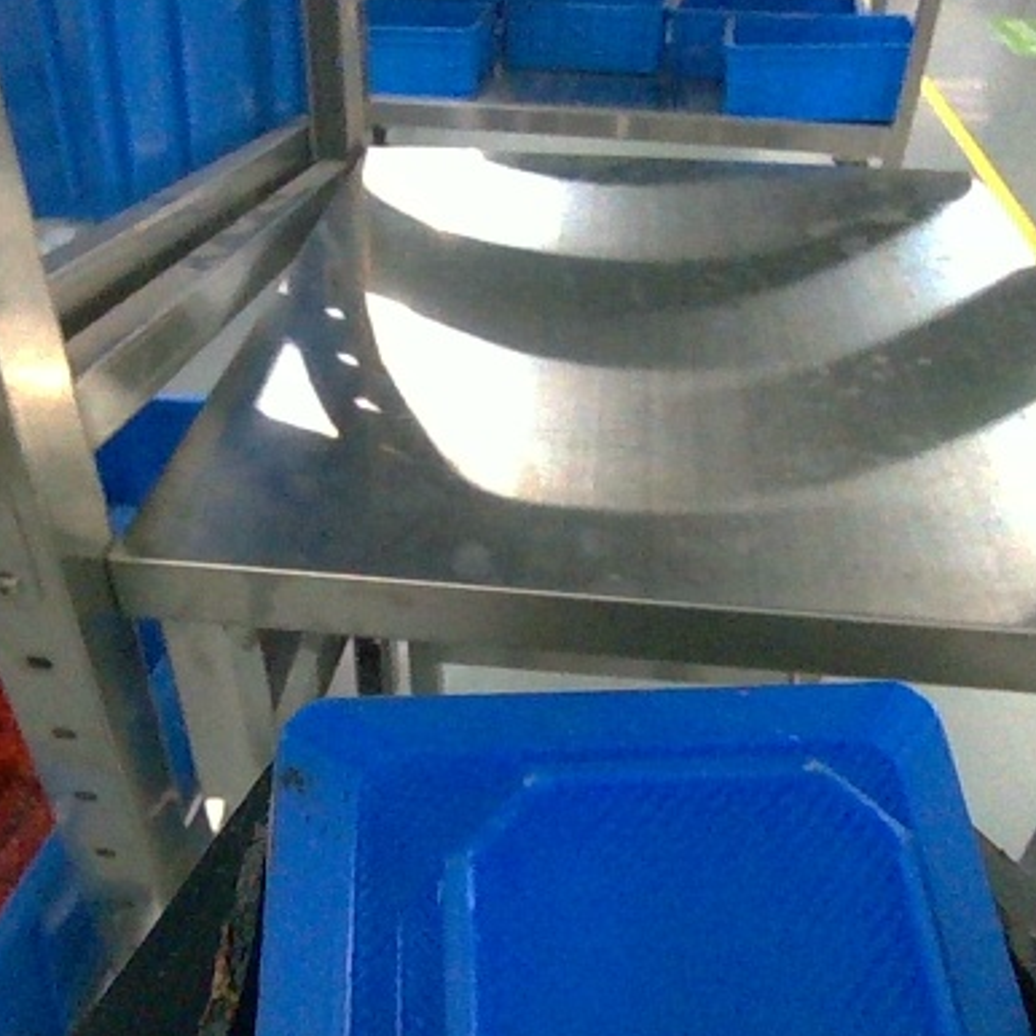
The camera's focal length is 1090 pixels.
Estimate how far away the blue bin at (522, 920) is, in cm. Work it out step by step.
Physical size ≈ 4.6 cm
Opposite edges: (264, 920), (997, 920)
Size in pixels = 997 − 264 = 733 px
Depth = focal length × physical size / size in pixels = 1090 × 4.6 / 733 = 6.8 cm
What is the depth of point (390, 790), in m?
0.07
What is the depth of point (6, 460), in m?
0.43
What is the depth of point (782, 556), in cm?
51.5
